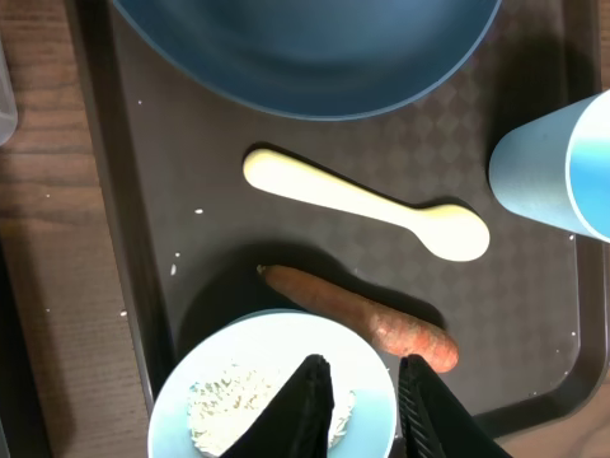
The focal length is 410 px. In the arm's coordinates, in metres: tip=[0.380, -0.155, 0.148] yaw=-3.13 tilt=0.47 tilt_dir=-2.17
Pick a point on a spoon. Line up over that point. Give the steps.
Spoon: pixel (449, 228)
Spot straight below the gripper: (287, 271)
Gap right in the picture ≈ 0.100 m
Gap up in the picture ≈ 0.024 m
Picture right, in the arm's axes = (cos(yaw), sin(yaw)) = (cos(-3.13), sin(-3.13)) = (-1.000, -0.012)
Picture up, in the arm's axes = (-sin(yaw), cos(yaw)) = (0.012, -1.000)
Move = gap right × picture right + gap up × picture up = 0.100 × (-1.000, -0.012) + 0.024 × (0.012, -1.000) = (-0.100, -0.025) m
New position = tip + move = (0.380, -0.155) + (-0.100, -0.025) = (0.280, -0.180) m
Length of the move = √((-0.100)² + (-0.025)²) = 0.103 m
Lined up to begin with (within 0.02 m)? 0.103 ≥ 0.02, so no
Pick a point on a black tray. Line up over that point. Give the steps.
Black tray: pixel (516, 300)
Spot straight below the gripper: (287, 271)
Gap right in the picture ≈ 0.157 m
Gap up in the picture ≈ -0.028 m
Picture right, in the arm's axes = (cos(yaw), sin(yaw)) = (cos(-3.13), sin(-3.13)) = (-1.000, -0.012)
Picture up, in the arm's axes = (-sin(yaw), cos(yaw)) = (0.012, -1.000)
Move = gap right × picture right + gap up × picture up = 0.157 × (-1.000, -0.012) + (-0.028) × (0.012, -1.000) = (-0.157, 0.026) m
New position = tip + move = (0.380, -0.155) + (-0.157, 0.026) = (0.223, -0.129) m
Length of the move = √((-0.157)² + 0.026²) = 0.159 m
Lined up to begin with (within 0.02 m)? 0.159 ≥ 0.02, so no
